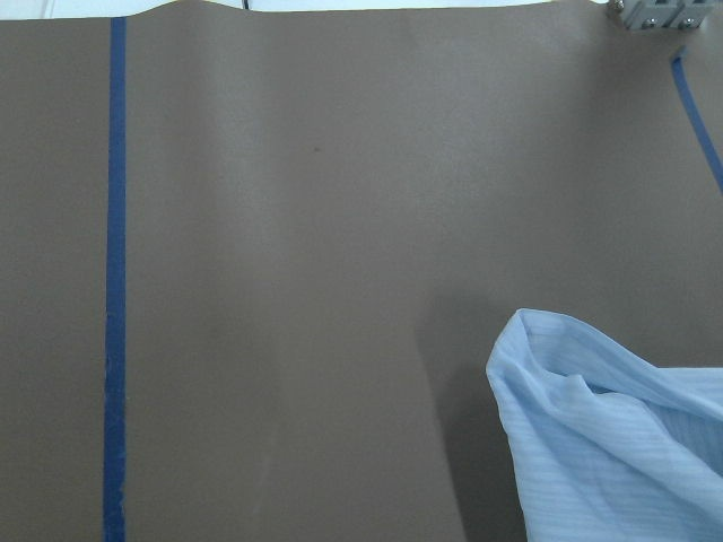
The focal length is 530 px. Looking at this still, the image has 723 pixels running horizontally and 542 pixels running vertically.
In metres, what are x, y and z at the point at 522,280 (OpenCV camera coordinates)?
(0.097, 0.004, 0.319)

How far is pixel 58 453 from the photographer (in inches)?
10.15

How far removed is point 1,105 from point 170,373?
0.203 metres

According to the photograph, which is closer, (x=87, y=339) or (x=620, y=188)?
(x=87, y=339)

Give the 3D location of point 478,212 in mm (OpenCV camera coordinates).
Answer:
(74, -39, 332)

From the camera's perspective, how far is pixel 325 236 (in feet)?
1.034

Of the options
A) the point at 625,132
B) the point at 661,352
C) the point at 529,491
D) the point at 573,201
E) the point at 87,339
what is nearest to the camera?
the point at 529,491

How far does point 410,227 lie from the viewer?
32.4 centimetres

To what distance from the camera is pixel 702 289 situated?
331mm

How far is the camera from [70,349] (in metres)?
0.276

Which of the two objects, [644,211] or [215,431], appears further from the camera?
[644,211]

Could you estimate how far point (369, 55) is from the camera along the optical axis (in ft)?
1.209

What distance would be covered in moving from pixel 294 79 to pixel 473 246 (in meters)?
0.165

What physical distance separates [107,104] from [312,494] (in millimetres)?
265

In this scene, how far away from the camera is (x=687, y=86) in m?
0.392

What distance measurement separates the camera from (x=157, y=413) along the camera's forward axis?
10.60 inches

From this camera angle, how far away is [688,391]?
288mm

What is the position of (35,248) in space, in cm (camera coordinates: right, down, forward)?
(-18.2, -1.4, 29.3)

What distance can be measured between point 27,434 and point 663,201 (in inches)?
15.77

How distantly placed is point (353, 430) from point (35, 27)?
1.087 ft

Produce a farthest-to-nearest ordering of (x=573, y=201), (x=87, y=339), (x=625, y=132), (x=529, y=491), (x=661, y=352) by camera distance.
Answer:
1. (x=625, y=132)
2. (x=573, y=201)
3. (x=661, y=352)
4. (x=87, y=339)
5. (x=529, y=491)

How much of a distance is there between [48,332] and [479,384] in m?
0.234

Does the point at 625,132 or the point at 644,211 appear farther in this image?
the point at 625,132
